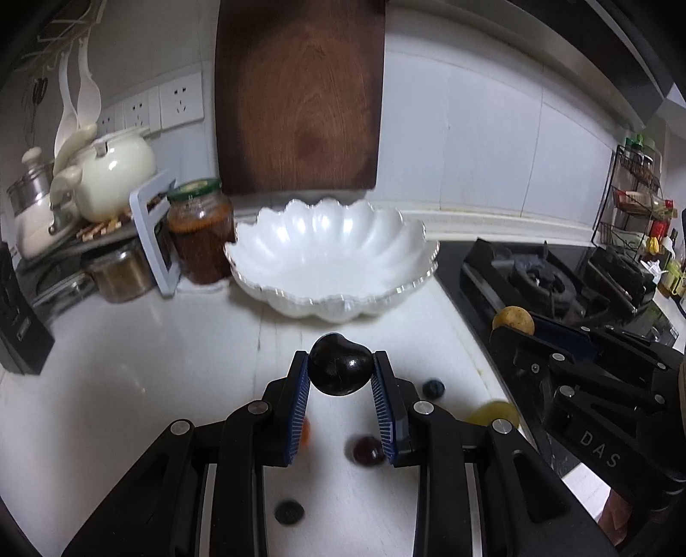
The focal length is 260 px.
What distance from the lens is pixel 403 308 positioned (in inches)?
13.23

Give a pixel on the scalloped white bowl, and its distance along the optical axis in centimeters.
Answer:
(330,266), 39.8 centimeters

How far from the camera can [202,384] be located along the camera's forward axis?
237mm

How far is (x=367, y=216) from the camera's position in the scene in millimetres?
450

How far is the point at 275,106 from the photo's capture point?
328 mm

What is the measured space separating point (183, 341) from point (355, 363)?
0.867 ft

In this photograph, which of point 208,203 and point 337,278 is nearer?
point 208,203

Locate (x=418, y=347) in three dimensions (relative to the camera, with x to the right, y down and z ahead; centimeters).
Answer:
(8.9, 6.4, 28.4)

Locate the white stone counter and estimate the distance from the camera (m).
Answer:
(129, 386), 0.218 m

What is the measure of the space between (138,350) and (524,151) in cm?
80.8

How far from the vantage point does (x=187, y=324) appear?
0.999 feet

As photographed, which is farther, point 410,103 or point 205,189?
point 410,103

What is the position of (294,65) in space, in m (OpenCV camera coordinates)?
(-0.069, -0.345, 0.289)

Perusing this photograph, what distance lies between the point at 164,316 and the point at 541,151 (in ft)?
2.735

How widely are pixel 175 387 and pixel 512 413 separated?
12.87 inches

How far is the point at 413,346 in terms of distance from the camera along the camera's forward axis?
0.941 ft

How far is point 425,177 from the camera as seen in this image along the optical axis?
46.5 cm

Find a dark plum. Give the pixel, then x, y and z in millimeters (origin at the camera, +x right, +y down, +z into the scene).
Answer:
[340,371], at (0, 34, 108)

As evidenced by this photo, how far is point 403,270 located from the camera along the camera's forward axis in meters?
0.375

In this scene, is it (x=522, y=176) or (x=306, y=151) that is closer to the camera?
(x=306, y=151)

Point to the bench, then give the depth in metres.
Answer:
(129,364), 0.242 metres
